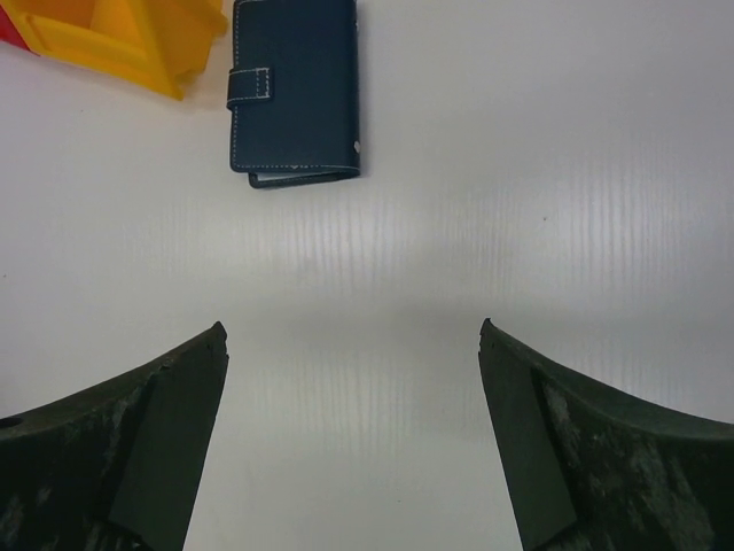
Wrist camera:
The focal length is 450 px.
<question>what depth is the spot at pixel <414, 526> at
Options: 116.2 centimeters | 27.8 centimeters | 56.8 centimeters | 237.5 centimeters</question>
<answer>27.8 centimeters</answer>
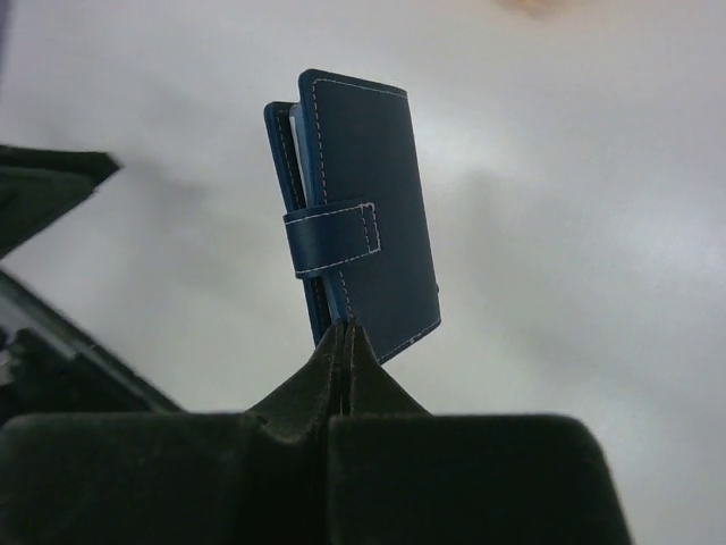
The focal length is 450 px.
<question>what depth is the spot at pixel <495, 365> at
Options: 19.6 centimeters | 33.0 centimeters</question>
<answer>33.0 centimeters</answer>
